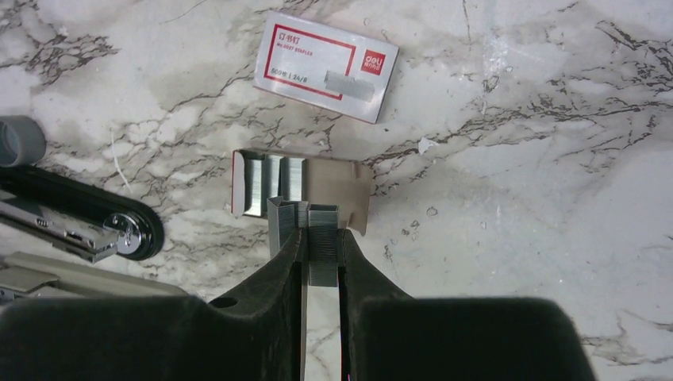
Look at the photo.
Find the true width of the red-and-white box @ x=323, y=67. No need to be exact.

I'd estimate 4 centimetres.

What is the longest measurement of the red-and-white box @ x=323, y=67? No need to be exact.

Maybe 7 centimetres.

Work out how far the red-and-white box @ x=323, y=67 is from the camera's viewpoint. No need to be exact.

Roughly 17 centimetres.

